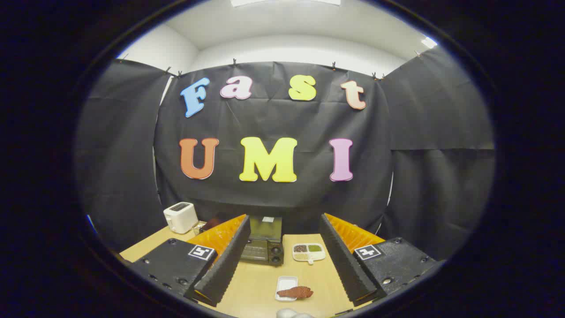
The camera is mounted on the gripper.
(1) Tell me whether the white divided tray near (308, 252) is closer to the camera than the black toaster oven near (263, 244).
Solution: no
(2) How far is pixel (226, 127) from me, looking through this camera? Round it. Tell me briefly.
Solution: Around 85cm.
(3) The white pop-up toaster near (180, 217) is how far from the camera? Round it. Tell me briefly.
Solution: Somewhere near 56cm.
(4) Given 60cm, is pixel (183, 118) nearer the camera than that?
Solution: no
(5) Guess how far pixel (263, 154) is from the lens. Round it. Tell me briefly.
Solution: Roughly 86cm.
